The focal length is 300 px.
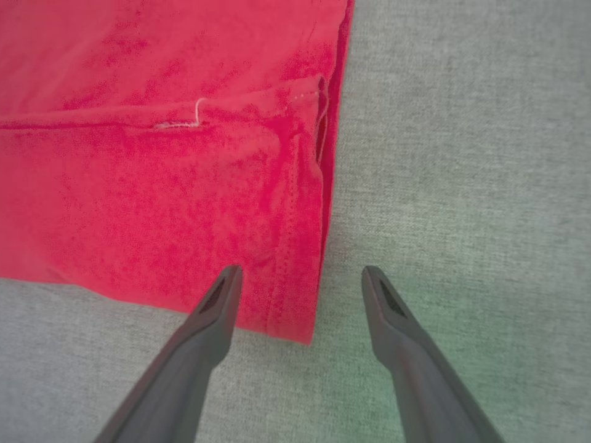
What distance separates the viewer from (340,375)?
124 millimetres

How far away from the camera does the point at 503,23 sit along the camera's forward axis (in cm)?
13.1

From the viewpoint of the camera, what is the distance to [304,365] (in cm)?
12.7

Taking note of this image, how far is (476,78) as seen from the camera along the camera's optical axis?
12.9 cm

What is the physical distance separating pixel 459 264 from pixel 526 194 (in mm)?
39

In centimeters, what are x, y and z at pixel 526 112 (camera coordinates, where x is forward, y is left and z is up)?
(12.3, -9.6, 4.5)

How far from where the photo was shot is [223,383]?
5.19 inches

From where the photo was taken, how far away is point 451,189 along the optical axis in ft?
0.408

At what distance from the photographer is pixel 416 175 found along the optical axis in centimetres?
12.8

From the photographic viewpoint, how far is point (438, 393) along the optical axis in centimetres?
6.5

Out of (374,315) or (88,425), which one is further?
(88,425)

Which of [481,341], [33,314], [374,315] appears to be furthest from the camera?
[33,314]

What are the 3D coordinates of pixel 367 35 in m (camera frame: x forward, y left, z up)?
(0.140, -0.034, 0.087)

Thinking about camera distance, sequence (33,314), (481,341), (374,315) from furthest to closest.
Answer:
1. (33,314)
2. (481,341)
3. (374,315)

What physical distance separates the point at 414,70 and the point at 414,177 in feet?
0.162

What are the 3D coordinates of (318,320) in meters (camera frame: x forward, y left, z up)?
(0.128, -0.010, -0.042)

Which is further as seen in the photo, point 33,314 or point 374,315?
point 33,314

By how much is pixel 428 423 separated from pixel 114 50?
19.8cm

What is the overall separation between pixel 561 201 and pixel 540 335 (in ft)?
0.174

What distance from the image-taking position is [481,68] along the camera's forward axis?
130 millimetres

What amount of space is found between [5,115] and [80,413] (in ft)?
0.518

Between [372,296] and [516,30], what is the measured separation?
13.6 centimetres
